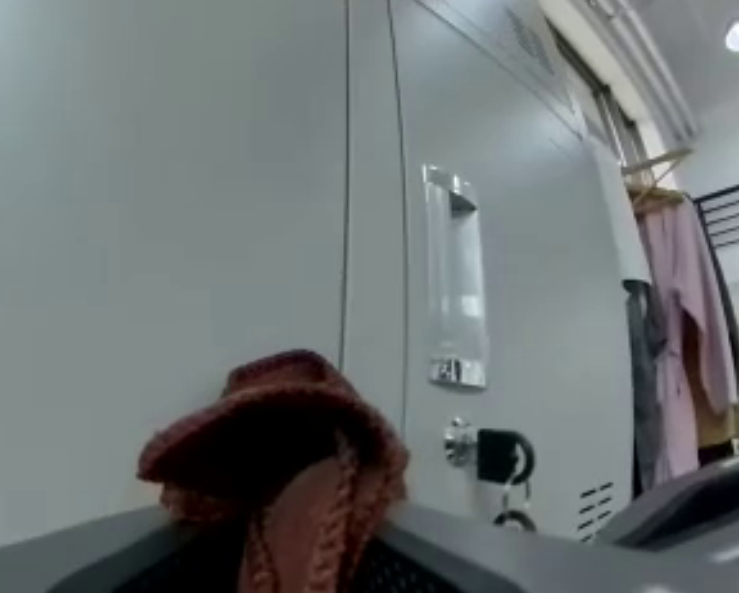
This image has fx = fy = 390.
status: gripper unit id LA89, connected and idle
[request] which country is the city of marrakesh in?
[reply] marrakesh is in morocco.
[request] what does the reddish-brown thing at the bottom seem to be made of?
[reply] it looks like it's made of soft, fuzzy fabric.
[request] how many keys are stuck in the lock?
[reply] there's one key in the lock.
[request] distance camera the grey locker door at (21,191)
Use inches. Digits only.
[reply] 3.1
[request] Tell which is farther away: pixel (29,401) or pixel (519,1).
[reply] pixel (519,1)
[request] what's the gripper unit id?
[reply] the gripper unit id is LA89.
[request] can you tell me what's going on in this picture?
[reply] it's a low view of a pale grey metal locker with a shiny handle and a key in its lock, with a reddish-brown cloth in front and clothes hanging off to the right.
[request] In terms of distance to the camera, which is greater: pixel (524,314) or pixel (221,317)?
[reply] pixel (524,314)
